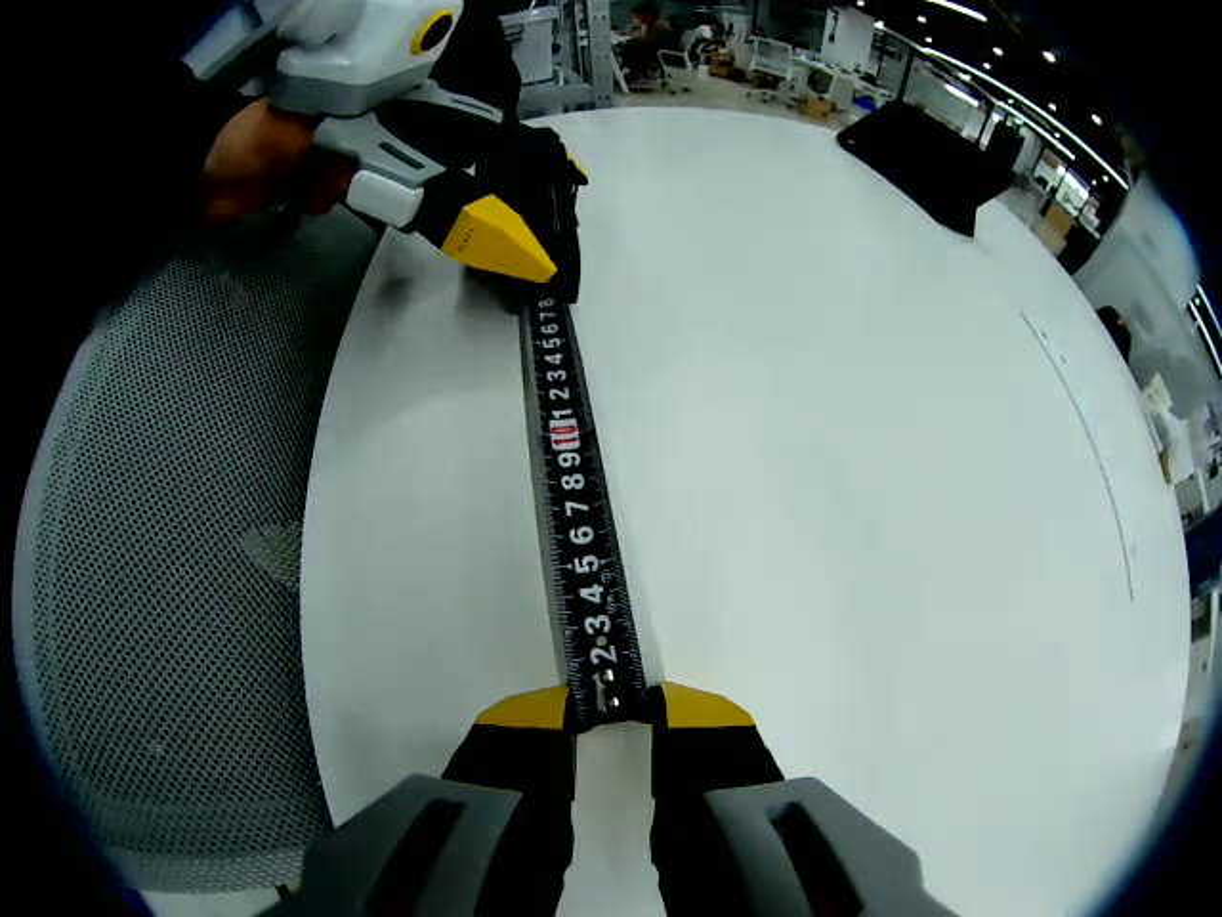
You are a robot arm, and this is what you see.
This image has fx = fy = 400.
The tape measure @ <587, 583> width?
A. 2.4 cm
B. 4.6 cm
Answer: A. 2.4 cm
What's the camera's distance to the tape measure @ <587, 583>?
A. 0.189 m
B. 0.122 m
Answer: B. 0.122 m
